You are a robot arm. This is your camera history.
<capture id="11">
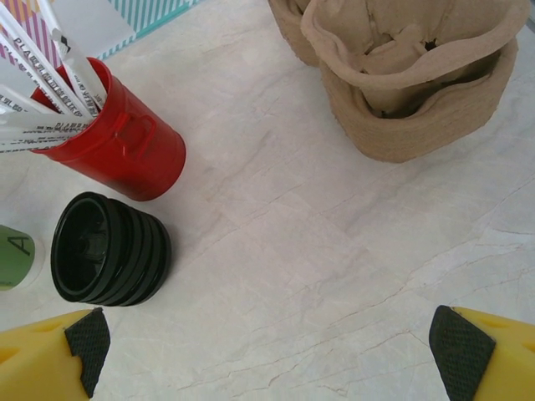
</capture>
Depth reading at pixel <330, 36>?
197 mm.
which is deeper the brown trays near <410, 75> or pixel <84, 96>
That would be pixel <84, 96>.
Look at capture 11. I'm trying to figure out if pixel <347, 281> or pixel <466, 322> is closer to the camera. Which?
The closer one is pixel <466, 322>.
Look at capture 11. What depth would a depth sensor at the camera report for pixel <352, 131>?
226 mm.
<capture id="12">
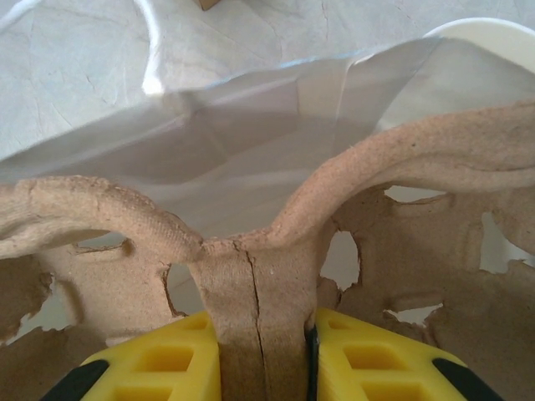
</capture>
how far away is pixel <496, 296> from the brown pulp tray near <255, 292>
Approximately 94 mm.
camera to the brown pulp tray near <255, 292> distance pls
Depth: 79 mm.
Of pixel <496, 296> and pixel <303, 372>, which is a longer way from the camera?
It would be pixel <496, 296>.
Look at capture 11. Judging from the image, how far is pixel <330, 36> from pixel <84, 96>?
Close to 230 mm.
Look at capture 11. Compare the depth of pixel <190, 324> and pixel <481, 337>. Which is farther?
Farther: pixel <190, 324>
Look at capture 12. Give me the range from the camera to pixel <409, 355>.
It's 64 mm away.
